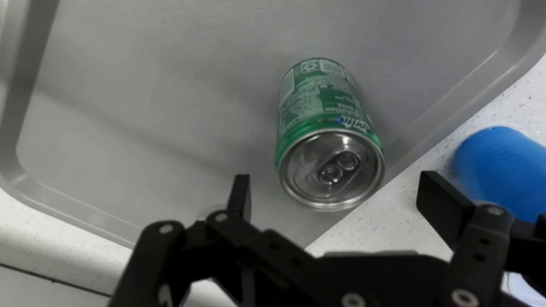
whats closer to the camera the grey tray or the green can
the green can
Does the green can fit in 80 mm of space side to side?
yes
